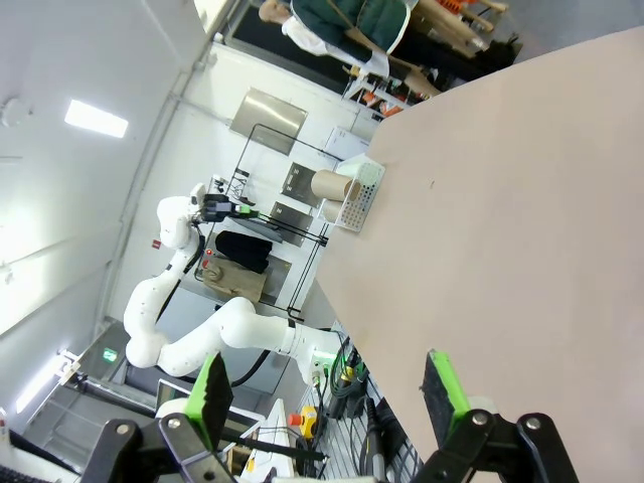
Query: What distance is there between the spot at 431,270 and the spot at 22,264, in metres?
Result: 2.816 m
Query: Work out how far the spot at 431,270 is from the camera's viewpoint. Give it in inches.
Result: 22.3 in
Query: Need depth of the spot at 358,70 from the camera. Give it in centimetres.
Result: 296.0 cm
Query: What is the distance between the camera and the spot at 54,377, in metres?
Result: 2.999 m
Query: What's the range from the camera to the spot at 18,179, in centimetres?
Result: 169.7 cm
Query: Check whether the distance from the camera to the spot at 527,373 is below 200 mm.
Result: no
